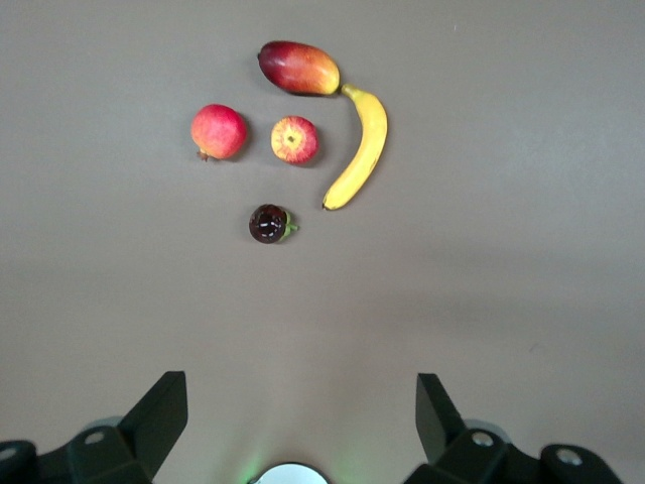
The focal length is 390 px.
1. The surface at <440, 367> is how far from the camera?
669 millimeters
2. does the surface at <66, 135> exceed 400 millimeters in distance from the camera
yes
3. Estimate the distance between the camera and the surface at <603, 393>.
661 millimeters
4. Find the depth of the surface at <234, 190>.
639 millimeters
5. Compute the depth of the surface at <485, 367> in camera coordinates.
665 millimeters
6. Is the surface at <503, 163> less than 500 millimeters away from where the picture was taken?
no
